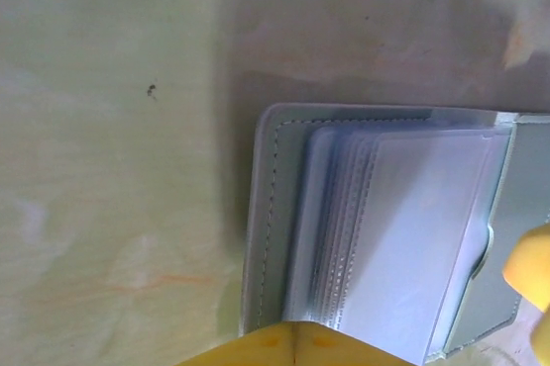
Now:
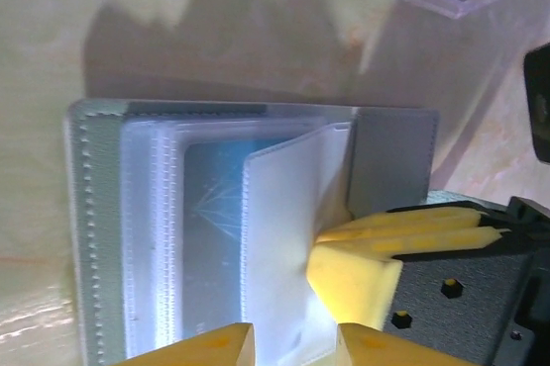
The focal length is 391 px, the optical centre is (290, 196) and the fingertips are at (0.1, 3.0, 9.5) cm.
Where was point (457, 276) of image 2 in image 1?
out of view
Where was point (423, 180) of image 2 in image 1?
out of view
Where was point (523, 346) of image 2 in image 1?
out of view
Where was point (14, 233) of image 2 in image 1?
[186, 250]
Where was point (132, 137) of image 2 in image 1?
[319, 145]
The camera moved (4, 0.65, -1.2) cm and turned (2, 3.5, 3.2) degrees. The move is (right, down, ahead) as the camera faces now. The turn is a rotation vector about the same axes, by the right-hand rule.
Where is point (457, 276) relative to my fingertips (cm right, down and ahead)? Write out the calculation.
Match in image 1: out of view, so can't triangulate
Depth by eye ≈ 10.9 cm
Right of the camera = (x − centre x) × depth / focal length = (457 − 290) × 10.9 / 391 = 4.7 cm
Down from the camera = (y − centre y) × depth / focal length = (276 − 196) × 10.9 / 391 = 2.2 cm
Offset = (right, down, depth) − fingertips = (4.7, 2.2, 10.9) − (0.1, 3.0, 9.5) = (4.6, -0.8, 1.4) cm
Would closing now pinch that exact spot? no
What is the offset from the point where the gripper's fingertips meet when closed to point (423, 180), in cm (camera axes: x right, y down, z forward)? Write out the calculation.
Match in image 1: out of view, so can't triangulate
Depth by eye ≈ 19.0 cm
Right of the camera = (x − centre x) × depth / focal length = (423 − 290) × 19.0 / 391 = 6.5 cm
Down from the camera = (y − centre y) × depth / focal length = (180 − 196) × 19.0 / 391 = -0.8 cm
Offset = (right, down, depth) − fingertips = (6.5, -0.8, 19.0) − (0.1, 3.0, 9.5) = (6.4, -3.8, 9.5) cm
Would closing now pinch that exact spot? no
